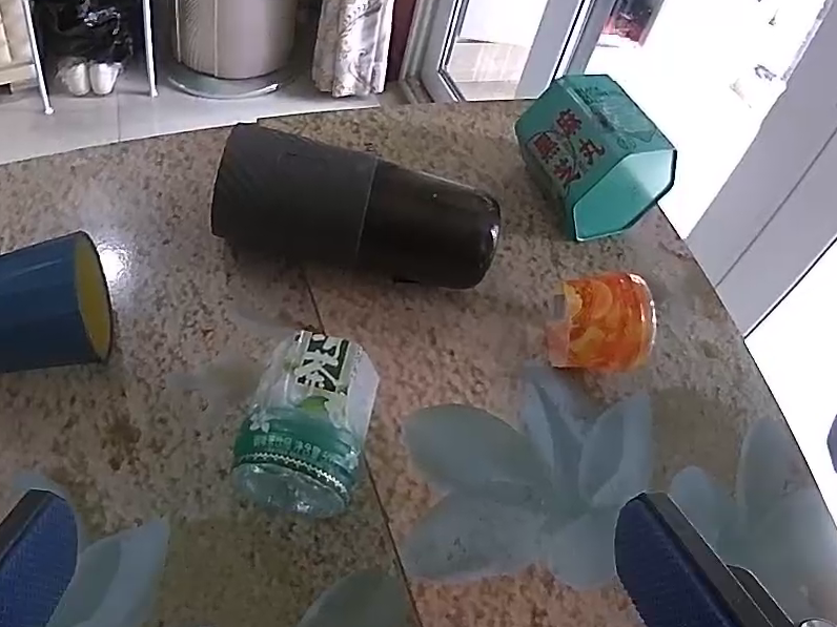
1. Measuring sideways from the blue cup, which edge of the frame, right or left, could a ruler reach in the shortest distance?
Left
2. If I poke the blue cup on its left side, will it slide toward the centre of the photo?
Yes
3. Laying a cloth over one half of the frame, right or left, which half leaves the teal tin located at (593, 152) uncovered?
Left
